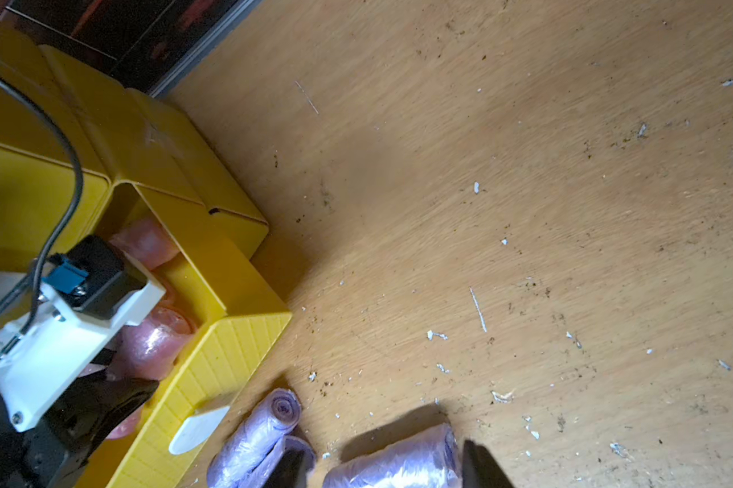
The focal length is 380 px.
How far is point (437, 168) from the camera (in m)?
0.313
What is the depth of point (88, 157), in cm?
24.7
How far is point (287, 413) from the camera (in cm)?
33.1
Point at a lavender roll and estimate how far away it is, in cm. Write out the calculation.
Pixel: (274, 418)
Edges: (209, 486), (295, 396)
Span in pixels = √((295 − 209)² + (486 − 396)²) = 124 px
Physical span ≈ 10.6 cm
Distance = focal length × physical span ÷ span in pixels = 380 × 10.6 ÷ 124 = 32.5 cm
